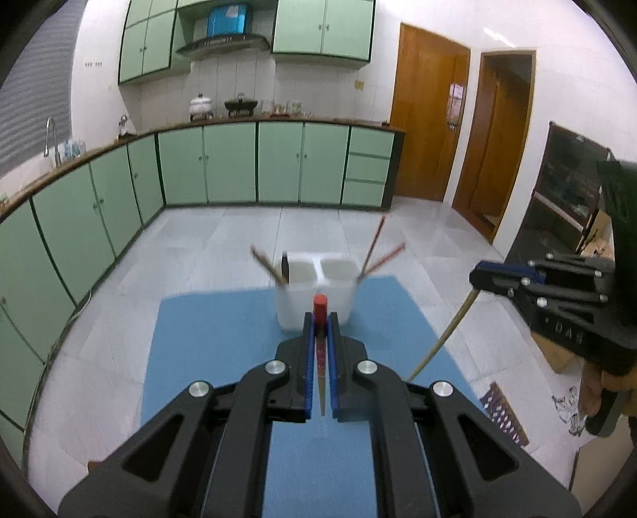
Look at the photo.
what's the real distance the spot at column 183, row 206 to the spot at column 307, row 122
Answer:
4.5 feet.
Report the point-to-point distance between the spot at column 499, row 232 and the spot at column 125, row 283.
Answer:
9.9 feet.
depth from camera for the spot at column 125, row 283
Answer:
3.8 feet.
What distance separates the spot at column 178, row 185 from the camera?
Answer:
6.2 feet.
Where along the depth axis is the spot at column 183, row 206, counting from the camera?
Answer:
6.7 feet.
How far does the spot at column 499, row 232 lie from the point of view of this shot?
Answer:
6.1 feet.
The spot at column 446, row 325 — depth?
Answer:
3.7 feet.
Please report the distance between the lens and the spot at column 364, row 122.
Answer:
6.2 feet.
